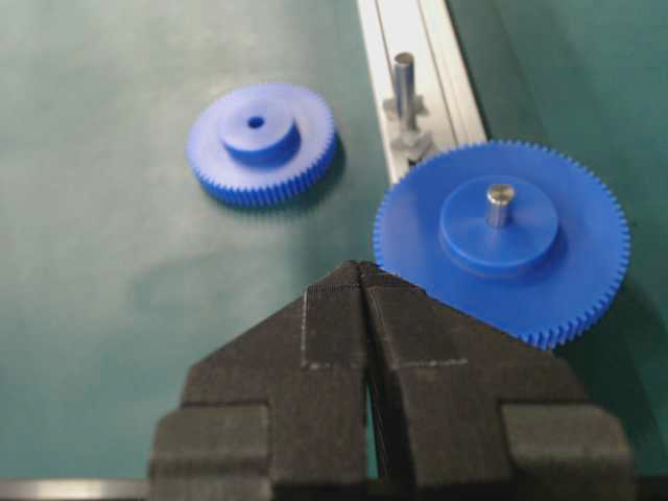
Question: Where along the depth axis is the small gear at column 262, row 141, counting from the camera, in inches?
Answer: Roughly 15.3 in

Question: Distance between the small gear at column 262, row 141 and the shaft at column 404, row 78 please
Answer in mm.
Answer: Roughly 90 mm

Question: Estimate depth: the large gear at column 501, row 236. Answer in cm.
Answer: Roughly 29.8 cm

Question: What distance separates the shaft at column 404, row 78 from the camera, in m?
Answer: Roughly 0.351 m

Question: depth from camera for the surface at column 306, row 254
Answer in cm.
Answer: Roughly 37.1 cm

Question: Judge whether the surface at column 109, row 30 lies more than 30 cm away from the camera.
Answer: Yes

